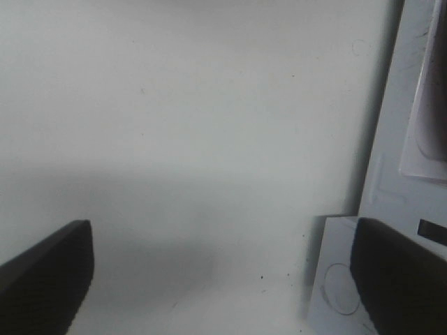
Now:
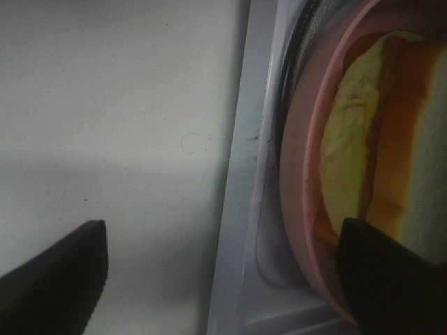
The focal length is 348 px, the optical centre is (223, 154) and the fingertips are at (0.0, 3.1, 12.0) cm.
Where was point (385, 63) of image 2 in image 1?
out of view
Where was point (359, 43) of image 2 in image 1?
out of view
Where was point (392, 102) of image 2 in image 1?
out of view
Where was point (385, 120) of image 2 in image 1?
out of view
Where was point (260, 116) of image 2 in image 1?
[429, 17]
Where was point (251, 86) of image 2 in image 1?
out of view
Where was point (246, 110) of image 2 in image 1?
[413, 17]
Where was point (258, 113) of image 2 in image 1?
[428, 15]
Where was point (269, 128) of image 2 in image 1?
[437, 25]
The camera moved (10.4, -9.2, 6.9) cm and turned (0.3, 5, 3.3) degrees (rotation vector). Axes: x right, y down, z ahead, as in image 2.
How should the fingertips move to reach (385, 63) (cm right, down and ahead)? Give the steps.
Same point in image 1: out of view, so can't triangulate
Depth ≈ 22.6 cm
Right of the camera ≈ 10.4 cm
Down from the camera ≈ -5.8 cm
Offset = (right, down, depth) - fingertips = (10.4, -5.8, 22.6) - (0.0, 3.1, 12.0) = (10.4, -8.9, 10.6) cm
Between the fingers? no
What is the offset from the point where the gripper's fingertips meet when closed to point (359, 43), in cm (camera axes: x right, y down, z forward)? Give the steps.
Same point in image 1: out of view, so can't triangulate
Depth ≈ 21.7 cm
Right of the camera = (x - centre x) * depth / focal length = (359 - 223) * 21.7 / 348 = 8.5 cm
Down from the camera = (y - centre y) * depth / focal length = (43 - 154) * 21.7 / 348 = -6.9 cm
Offset = (right, down, depth) - fingertips = (8.5, -6.9, 21.7) - (0.0, 3.1, 12.0) = (8.5, -10.0, 9.7) cm
Between the fingers? no
